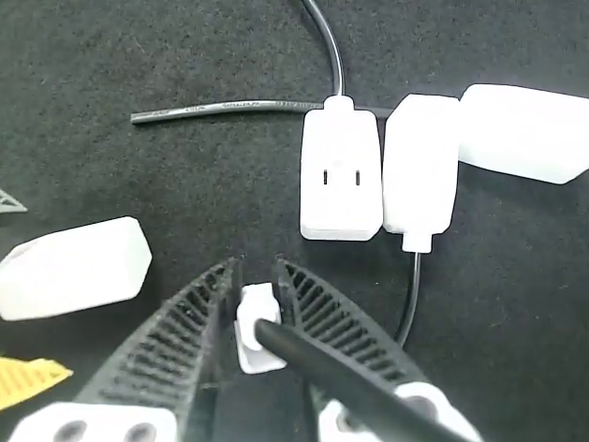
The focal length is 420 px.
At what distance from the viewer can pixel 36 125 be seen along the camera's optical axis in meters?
0.180

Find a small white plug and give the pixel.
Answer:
(257, 345)

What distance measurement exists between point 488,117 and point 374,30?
6.7cm

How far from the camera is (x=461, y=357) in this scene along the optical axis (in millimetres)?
164

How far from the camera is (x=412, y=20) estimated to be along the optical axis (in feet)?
0.630

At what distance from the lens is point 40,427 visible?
0.230ft

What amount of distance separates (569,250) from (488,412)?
0.072m

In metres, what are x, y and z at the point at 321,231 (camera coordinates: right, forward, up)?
(0.010, 0.155, -0.004)

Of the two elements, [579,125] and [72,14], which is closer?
[579,125]

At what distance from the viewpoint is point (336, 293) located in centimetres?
11.1

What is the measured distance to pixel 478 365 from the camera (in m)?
0.164

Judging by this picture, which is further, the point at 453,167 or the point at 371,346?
the point at 453,167

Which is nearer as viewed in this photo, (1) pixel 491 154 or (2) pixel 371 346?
(2) pixel 371 346

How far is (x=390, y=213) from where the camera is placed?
15.5 cm

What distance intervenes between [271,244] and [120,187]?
0.067 meters

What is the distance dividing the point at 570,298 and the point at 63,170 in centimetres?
21.1

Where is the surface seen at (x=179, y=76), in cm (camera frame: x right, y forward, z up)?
(-5.0, 18.5, 6.3)

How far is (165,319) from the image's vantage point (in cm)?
10.0
